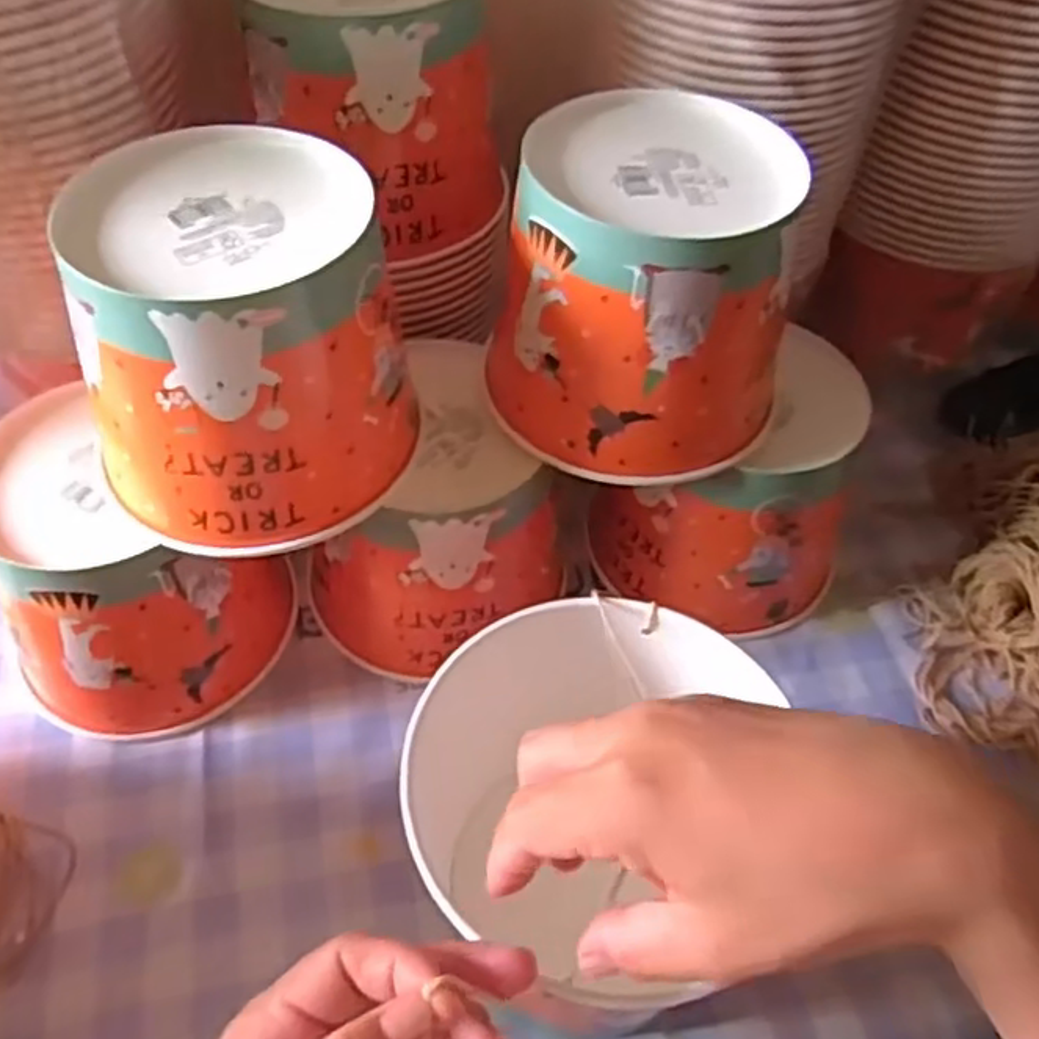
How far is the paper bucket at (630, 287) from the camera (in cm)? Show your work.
Endpoints: (648, 90), (648, 486)
Physical size: about 19.8 cm
Size in the image = 486 - 90 = 396 px
Focal length: about 940 px
Distance = focal length * physical size / size in the image = 940 * 19.8 / 396 = 47.0 cm
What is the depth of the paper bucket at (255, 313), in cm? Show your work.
Endpoints: (195, 126), (280, 554)
Physical size: about 20.2 cm
Size in the image = sqrt((280 - 195)^2 + (554 - 126)^2) = 436 px
Distance = focal length * physical size / size in the image = 940 * 20.2 / 436 = 43.6 cm
